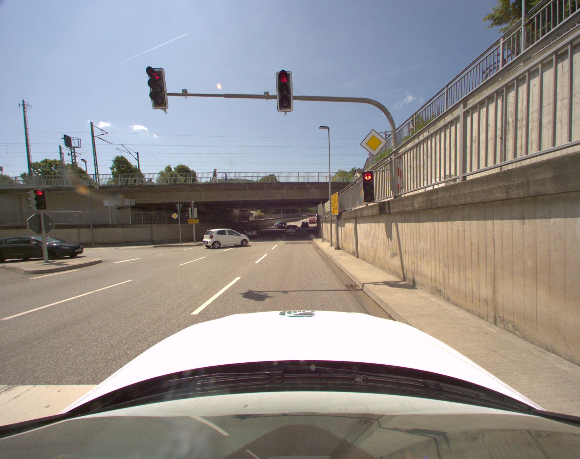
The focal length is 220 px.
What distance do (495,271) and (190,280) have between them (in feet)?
22.7

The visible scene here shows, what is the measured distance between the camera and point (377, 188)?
23.6 feet

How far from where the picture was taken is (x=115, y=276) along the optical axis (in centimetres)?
720

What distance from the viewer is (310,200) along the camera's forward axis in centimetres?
3260

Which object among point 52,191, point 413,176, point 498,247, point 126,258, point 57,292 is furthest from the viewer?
point 52,191

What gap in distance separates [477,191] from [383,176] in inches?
152

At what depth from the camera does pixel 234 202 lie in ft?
101

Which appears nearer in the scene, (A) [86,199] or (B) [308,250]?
(B) [308,250]

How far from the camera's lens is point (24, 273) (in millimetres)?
8123

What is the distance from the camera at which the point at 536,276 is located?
2388mm

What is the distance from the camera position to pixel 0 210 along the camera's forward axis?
72.7 feet

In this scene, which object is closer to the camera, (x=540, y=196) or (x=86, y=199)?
(x=540, y=196)

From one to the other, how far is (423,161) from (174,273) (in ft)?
27.1

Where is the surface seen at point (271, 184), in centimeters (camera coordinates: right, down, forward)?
(-262, -498, 2490)

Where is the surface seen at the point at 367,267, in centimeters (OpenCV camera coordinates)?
(251, 131, 747)

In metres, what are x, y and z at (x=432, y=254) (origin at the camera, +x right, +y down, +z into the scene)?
(2.70, 0.51, 4.24)

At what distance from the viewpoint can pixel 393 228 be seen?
5.92m

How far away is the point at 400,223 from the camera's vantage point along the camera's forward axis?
549 cm

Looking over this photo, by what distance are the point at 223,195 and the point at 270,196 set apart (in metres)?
5.84

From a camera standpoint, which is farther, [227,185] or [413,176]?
[227,185]

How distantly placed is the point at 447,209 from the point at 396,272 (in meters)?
2.66

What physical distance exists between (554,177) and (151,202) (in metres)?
30.5

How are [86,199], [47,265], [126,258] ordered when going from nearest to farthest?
[47,265], [126,258], [86,199]
